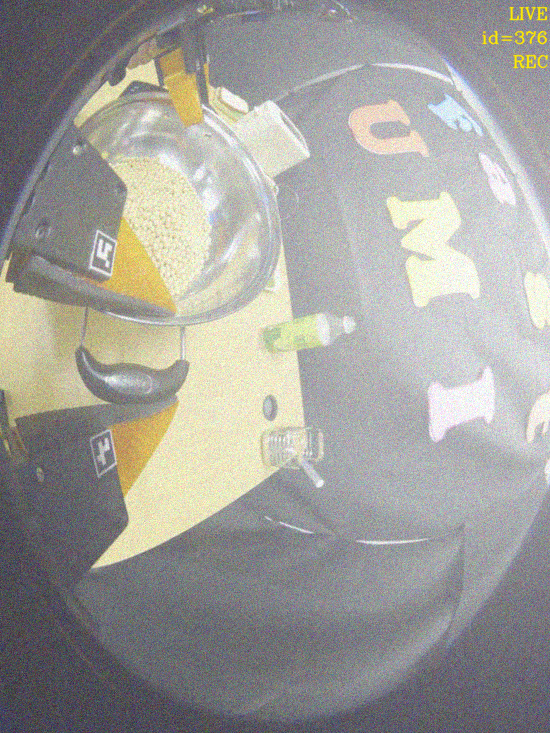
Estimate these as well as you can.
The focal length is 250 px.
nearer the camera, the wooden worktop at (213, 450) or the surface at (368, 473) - The wooden worktop at (213, 450)
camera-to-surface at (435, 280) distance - 53.2 cm
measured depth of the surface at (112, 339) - 23.5 cm
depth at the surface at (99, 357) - 21.7 cm
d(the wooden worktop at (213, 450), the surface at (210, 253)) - 29.2 cm
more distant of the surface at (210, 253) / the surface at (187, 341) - The surface at (187, 341)
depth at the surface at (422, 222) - 52.3 cm
